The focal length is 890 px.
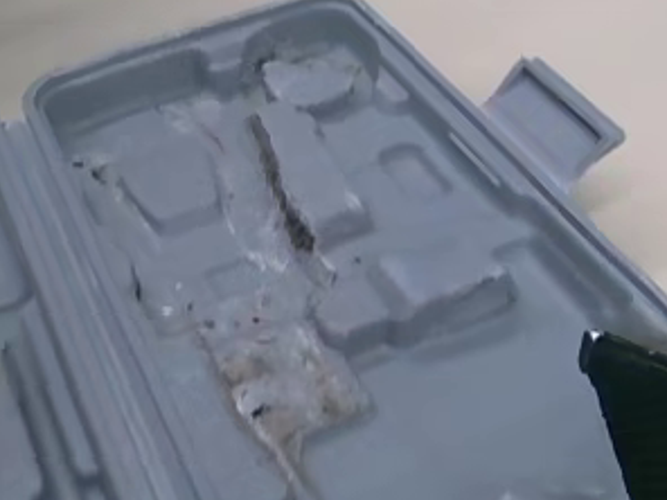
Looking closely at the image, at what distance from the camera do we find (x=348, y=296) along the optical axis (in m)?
0.229

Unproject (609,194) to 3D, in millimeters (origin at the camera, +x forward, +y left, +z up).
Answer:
(278, -81, 16)

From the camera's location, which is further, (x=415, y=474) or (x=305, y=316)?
(x=305, y=316)

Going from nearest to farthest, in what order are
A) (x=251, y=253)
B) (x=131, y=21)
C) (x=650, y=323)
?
(x=650, y=323), (x=251, y=253), (x=131, y=21)

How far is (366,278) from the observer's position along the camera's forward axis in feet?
0.765

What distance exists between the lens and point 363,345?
22.2 cm

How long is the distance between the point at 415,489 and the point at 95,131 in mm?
158

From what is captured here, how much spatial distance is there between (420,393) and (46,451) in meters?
0.088

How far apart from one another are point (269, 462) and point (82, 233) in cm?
8.5

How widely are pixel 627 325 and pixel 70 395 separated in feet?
0.437

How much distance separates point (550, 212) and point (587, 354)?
14.3 cm

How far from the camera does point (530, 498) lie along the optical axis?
18.7cm

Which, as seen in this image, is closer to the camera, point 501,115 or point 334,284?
point 334,284

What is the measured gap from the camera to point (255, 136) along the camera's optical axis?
0.906 ft

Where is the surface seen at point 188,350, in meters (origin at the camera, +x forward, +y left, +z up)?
(0.212, 0.035, -0.024)

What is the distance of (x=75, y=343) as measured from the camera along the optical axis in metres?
0.208

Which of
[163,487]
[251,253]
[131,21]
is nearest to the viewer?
[163,487]

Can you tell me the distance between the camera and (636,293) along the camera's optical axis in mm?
222

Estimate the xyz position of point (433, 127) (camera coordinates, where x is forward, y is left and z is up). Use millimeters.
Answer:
(274, -29, 37)

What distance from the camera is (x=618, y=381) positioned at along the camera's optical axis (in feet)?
0.320

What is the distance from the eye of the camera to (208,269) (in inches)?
9.51

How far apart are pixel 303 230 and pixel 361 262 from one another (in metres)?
0.018

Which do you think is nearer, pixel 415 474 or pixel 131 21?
pixel 415 474
